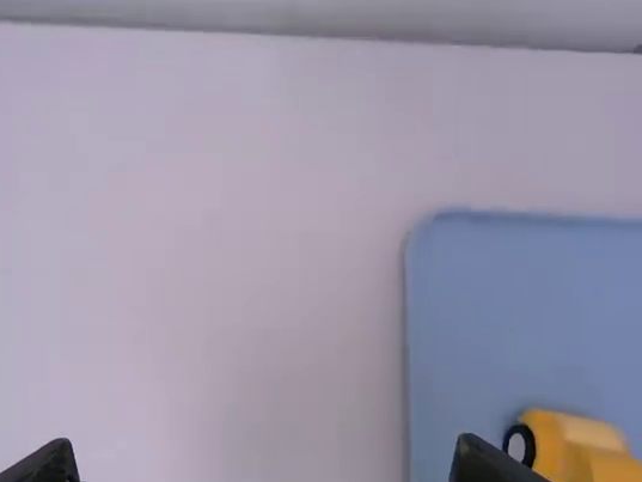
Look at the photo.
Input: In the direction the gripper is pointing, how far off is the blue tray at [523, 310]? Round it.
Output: 20cm
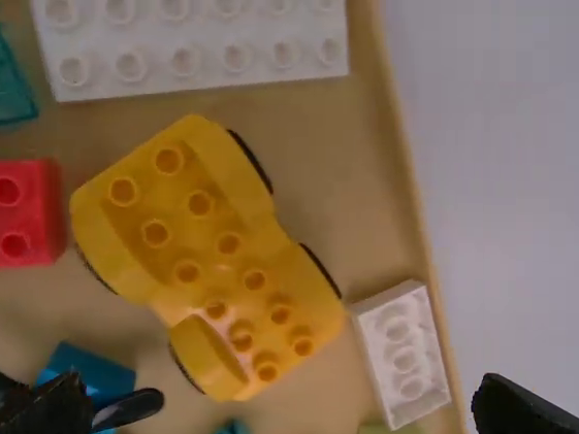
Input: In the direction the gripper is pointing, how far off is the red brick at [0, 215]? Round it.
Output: 4cm
